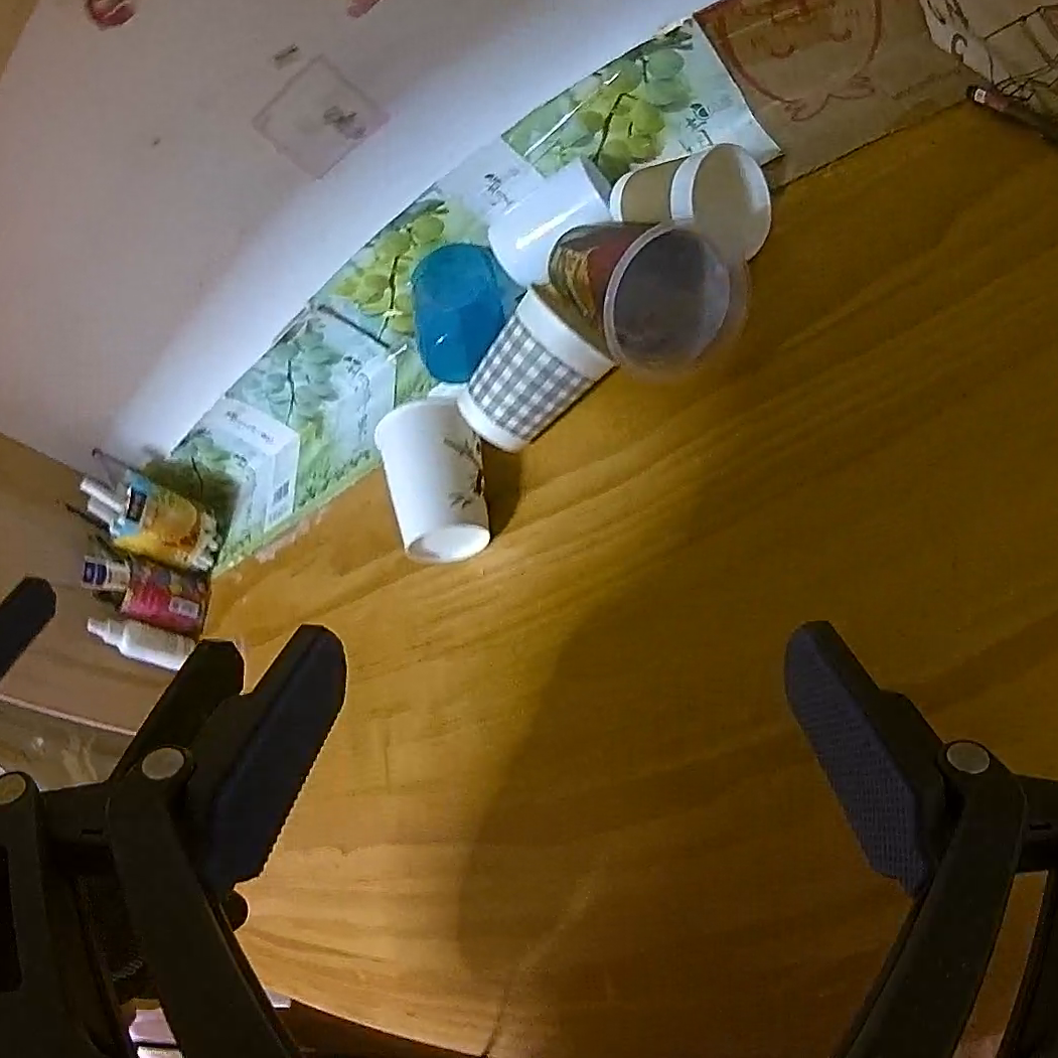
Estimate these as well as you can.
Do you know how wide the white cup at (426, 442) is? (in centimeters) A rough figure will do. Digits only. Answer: 6
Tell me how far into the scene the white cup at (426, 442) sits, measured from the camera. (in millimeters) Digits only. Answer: 361
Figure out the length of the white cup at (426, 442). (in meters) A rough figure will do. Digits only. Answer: 0.10
